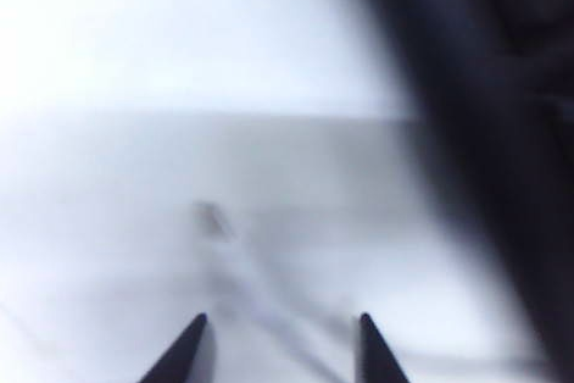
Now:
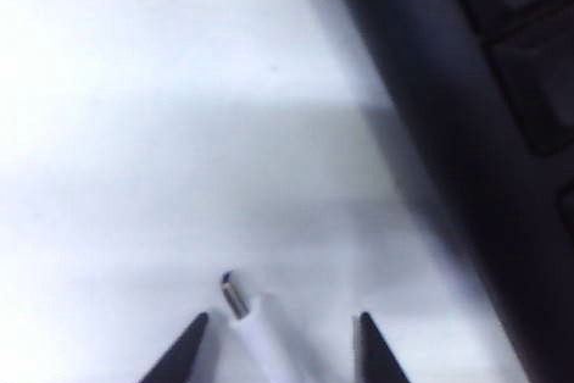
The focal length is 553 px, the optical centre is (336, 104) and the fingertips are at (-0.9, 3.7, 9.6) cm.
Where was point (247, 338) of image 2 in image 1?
[232, 259]
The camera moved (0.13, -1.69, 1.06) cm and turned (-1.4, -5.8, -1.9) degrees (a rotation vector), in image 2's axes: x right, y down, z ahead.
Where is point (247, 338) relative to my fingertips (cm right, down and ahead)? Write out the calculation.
Same point in image 1: (232, 259)
Lens distortion: small
With the camera's turn undone = (232, 259) rotated by (1.4, 5.8, 1.9) degrees = (285, 240)
Shift in y = 240 - 338 = -98 px
Pixels from centre = 240 - 104 = 136 px
Depth = (focal length · move down - pixels from centre · move ahead) / shift = (553 · (-1.69) - 136 · 1.06) / (-98) = (-934.57 - 144.16) / (-98) = -1078.73 / (-98) = 11.0 cm
Right of the camera = (x - centre x) · depth / focal length = (247 - 336) · 11.0 / 553 = -1.8 cm
Down from the camera = (y - centre y) · depth / focal length = (338 - 104) · 11.0 / 553 = 4.7 cm
Offset = (right, down, depth) - fingertips = (-1.8, 4.7, 11.0) - (-0.9, 3.7, 9.6) = (-0.9, 1.0, 1.4) cm
Between the fingers? maybe
